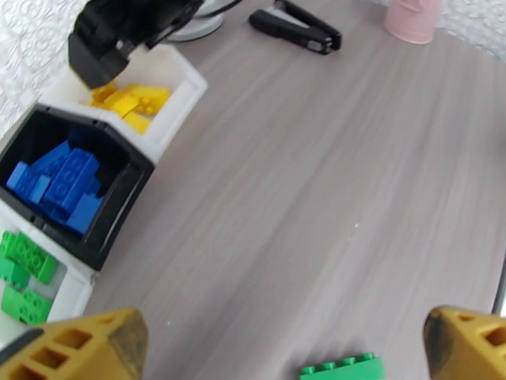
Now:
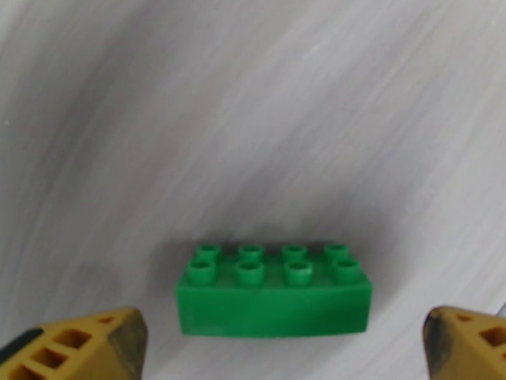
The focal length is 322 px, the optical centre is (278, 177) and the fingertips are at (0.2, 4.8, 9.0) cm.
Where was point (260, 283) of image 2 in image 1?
[335, 367]
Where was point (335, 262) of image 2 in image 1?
[365, 356]
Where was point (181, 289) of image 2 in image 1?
[301, 377]
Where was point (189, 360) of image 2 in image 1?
out of view
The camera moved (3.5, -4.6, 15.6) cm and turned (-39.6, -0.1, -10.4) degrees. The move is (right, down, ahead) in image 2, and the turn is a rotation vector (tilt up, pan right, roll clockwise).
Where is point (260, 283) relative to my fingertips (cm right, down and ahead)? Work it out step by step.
Same point in image 1: (335, 367)
Lens distortion: too large to triangulate
Depth ≈ 9.7 cm
Right of the camera = (x - centre x) · depth / focal length = (260 - 278) · 9.7 / 322 = -0.5 cm
Down from the camera = (y - centre y) · depth / focal length = (283 - 177) · 9.7 / 322 = 3.2 cm
Offset = (right, down, depth) - fingertips = (-0.5, 3.2, 9.7) - (0.2, 4.8, 9.0) = (-0.7, -1.6, 0.7) cm
Would the fingertips close on that exact spot? maybe
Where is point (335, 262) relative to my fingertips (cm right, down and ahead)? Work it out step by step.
Same point in image 1: (365, 356)
Lens distortion: too large to triangulate
Depth ≈ 10.3 cm
Right of the camera = (x - centre x) · depth / focal length = (335 - 278) · 10.3 / 322 = 1.8 cm
Down from the camera = (y - centre y) · depth / focal length = (262 - 177) · 10.3 / 322 = 2.7 cm
Offset = (right, down, depth) - fingertips = (1.8, 2.7, 10.3) - (0.2, 4.8, 9.0) = (1.6, -2.1, 1.3) cm
Would the fingertips close on that exact spot? no
